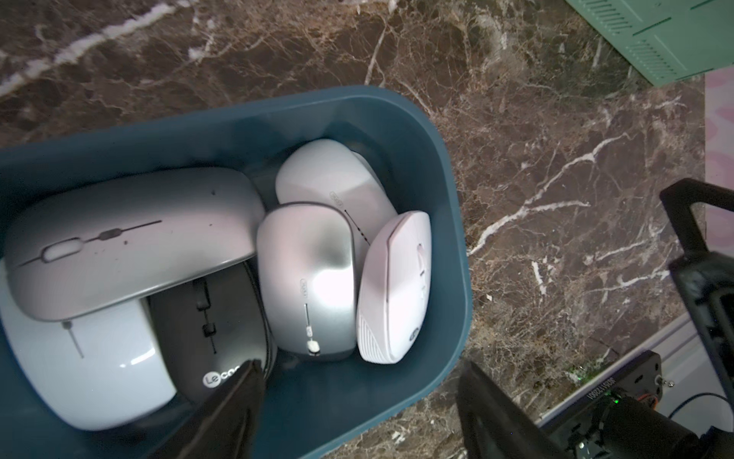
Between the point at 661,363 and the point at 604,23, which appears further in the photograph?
the point at 661,363

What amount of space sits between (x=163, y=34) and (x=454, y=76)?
197mm

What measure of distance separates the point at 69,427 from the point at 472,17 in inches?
14.18

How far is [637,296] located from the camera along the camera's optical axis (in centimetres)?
31.0

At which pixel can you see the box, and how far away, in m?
(239, 131), 0.120 m

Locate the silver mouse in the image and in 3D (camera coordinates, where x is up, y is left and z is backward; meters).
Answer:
[309,278], at (-0.026, 0.027, -0.145)

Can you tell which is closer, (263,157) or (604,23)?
(263,157)

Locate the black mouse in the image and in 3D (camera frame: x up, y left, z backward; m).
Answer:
(215, 329), at (-0.055, 0.083, -0.149)

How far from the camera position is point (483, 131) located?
0.715 ft

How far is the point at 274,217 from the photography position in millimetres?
146

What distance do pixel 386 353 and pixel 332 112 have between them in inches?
4.94

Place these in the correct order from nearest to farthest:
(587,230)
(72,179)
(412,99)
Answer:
1. (72,179)
2. (412,99)
3. (587,230)

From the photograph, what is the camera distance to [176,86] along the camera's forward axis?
15.3 cm

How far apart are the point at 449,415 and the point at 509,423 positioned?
0.215 m

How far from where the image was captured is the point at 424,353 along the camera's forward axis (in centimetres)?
16.5

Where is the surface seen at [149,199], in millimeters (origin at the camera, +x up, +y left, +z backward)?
(14, 105, -130)

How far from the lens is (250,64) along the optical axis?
0.533 feet

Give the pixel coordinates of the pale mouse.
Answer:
[397,286]

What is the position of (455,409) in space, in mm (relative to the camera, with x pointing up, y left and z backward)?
(-160, -92, -244)

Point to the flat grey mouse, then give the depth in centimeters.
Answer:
(131, 242), 12.6 centimeters

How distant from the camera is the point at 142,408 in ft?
0.468

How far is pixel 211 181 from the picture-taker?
142 mm
